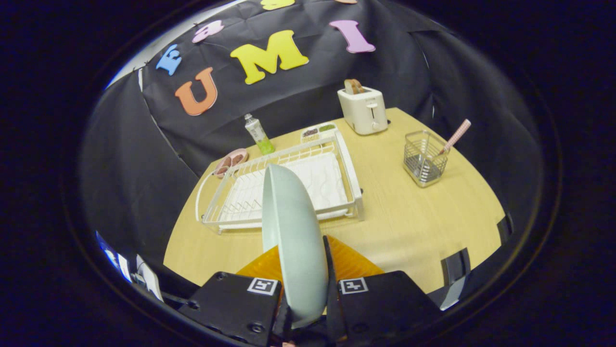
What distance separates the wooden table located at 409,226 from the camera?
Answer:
Approx. 232 millimeters.
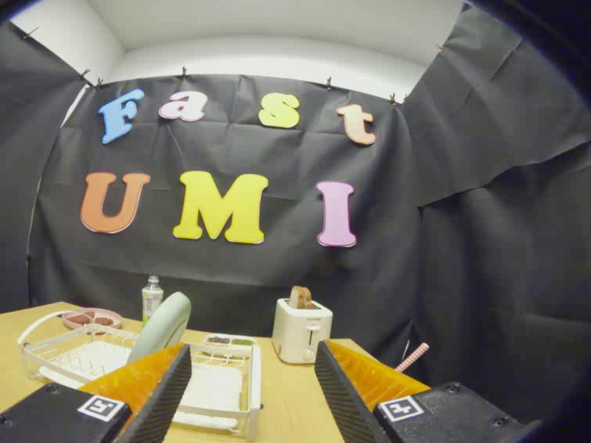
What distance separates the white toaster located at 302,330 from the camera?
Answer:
Approx. 553 millimeters.
